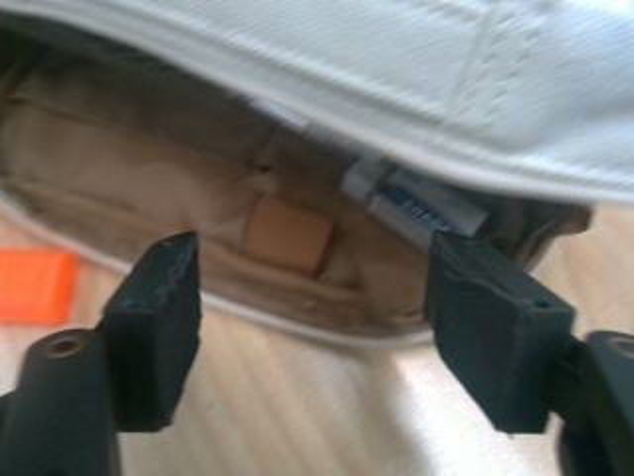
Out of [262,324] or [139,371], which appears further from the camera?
[262,324]

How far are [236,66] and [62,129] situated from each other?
102 millimetres

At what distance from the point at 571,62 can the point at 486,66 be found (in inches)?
0.53

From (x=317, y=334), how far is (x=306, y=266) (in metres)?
0.022

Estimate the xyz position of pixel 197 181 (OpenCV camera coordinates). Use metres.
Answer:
(-0.044, -0.021, 0.154)

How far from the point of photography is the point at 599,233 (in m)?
0.160

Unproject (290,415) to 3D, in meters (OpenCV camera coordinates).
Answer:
(-0.008, 0.054, 0.130)

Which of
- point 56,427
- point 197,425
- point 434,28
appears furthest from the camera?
point 197,425

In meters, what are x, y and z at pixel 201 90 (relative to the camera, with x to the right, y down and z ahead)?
(-0.046, -0.059, 0.168)

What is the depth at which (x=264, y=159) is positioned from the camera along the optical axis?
0.155 meters

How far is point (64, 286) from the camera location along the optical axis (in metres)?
0.136

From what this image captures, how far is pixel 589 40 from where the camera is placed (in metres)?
0.076

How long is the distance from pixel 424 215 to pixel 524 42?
6.6 cm

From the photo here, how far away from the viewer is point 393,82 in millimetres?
86

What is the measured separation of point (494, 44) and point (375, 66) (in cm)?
2.1

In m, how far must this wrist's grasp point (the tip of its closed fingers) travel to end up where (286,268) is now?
0.029

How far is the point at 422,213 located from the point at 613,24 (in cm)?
7.1

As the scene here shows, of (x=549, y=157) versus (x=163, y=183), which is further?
(x=163, y=183)

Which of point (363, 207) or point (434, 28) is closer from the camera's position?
point (434, 28)

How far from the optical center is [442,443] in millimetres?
129

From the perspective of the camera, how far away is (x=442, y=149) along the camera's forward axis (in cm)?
9.0

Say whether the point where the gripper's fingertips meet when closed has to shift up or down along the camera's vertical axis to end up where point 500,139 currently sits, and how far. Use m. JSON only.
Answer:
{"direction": "up", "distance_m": 0.025}

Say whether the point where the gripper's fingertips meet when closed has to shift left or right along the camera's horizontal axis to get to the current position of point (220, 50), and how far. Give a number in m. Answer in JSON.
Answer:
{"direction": "left", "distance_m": 0.020}

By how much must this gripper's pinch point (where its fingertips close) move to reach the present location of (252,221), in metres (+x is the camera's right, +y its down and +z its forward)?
(-0.019, -0.012, 0.028)

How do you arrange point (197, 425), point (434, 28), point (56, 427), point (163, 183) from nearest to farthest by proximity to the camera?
point (56, 427) < point (434, 28) < point (197, 425) < point (163, 183)

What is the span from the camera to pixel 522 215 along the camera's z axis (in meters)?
0.142

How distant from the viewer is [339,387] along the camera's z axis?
5.28 inches
